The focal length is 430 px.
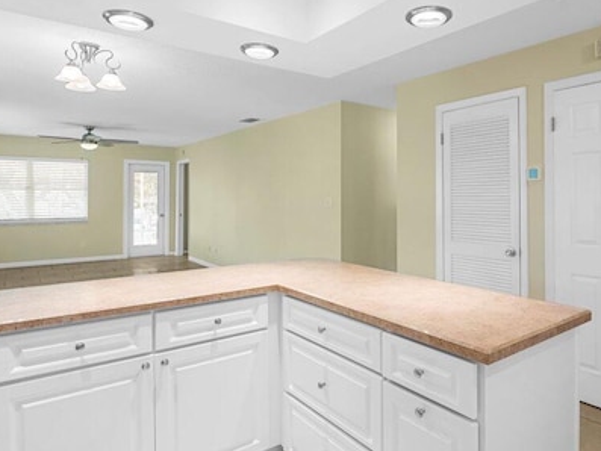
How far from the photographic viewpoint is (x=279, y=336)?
2281 mm

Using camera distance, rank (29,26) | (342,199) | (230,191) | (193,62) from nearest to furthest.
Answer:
(29,26) → (193,62) → (342,199) → (230,191)

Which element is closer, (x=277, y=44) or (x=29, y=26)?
(x=277, y=44)

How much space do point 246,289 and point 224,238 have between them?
5995 mm

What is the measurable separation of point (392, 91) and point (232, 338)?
3.24 m

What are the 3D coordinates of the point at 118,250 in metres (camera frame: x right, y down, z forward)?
(-3.77, 0.48, 9.93)

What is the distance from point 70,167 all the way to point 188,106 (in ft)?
16.4

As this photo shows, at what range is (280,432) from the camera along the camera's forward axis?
7.54ft

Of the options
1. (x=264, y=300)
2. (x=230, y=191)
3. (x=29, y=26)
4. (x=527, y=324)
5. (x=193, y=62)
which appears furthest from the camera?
(x=230, y=191)

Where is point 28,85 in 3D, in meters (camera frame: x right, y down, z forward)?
(-2.76, -1.47, 4.81)

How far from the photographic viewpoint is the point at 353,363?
1.76 meters

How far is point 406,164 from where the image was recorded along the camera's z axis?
13.1ft

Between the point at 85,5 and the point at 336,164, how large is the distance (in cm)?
327

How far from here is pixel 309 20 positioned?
2410 millimetres

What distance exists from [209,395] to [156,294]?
0.52 m

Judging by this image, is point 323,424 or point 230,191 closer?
point 323,424

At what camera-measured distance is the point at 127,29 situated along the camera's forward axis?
236cm

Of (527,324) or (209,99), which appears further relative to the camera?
(209,99)

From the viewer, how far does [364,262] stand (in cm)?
525

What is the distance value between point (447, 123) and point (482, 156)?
47 centimetres

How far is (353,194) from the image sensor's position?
5.10 meters

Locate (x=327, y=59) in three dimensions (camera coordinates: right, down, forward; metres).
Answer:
(0.19, -1.12, 2.80)

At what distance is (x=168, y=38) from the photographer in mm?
2519
